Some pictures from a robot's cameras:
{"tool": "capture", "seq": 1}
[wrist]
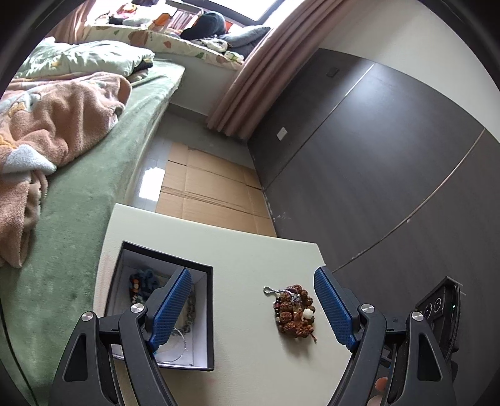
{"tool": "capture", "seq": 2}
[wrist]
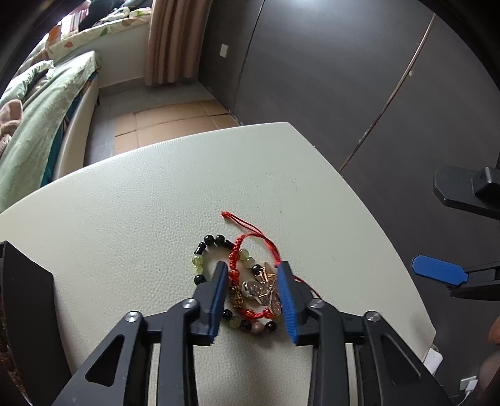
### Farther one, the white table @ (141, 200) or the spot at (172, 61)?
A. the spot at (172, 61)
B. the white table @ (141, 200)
A

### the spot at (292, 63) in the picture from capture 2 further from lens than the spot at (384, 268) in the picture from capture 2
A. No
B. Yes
B

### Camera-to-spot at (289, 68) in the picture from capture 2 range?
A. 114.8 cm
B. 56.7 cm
B

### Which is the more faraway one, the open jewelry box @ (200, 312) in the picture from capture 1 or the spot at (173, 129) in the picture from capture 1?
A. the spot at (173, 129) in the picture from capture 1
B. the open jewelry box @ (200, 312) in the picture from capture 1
A

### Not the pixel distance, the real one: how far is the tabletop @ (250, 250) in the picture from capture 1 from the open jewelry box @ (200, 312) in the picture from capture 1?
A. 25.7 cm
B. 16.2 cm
B

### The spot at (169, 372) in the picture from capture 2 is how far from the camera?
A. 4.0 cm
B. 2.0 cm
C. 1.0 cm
A

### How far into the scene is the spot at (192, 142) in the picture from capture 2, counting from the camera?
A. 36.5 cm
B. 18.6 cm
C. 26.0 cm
B

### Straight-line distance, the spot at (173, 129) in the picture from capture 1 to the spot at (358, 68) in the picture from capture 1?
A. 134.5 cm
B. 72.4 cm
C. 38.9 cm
A

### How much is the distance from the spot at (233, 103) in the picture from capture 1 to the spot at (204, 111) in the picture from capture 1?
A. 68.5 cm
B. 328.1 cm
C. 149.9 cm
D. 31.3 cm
D

